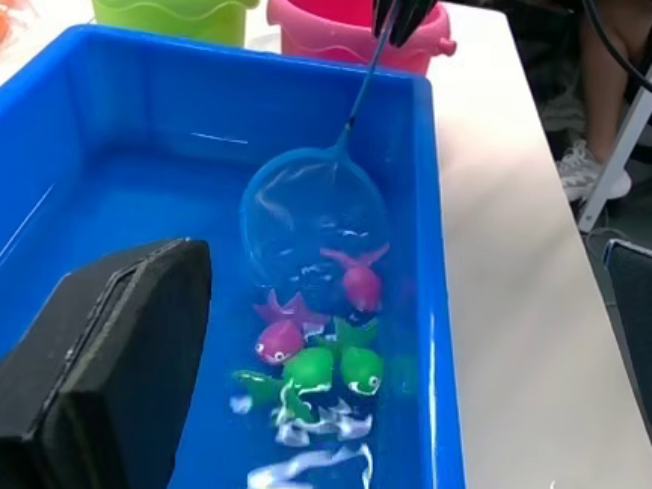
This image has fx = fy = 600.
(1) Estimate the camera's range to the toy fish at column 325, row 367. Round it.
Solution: 23 cm
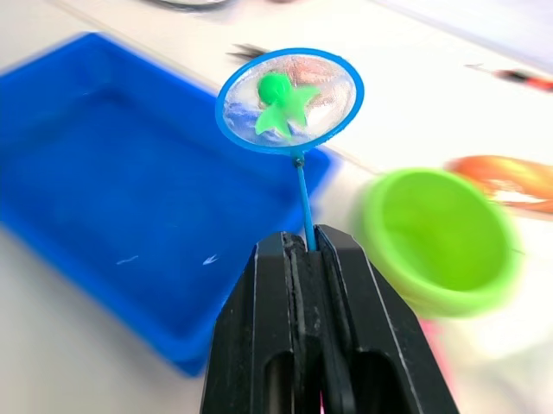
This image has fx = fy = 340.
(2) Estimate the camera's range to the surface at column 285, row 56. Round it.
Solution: 18 cm
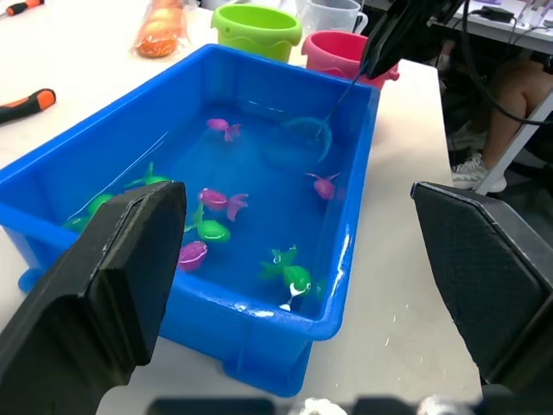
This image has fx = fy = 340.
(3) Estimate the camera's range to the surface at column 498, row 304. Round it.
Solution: 6 cm
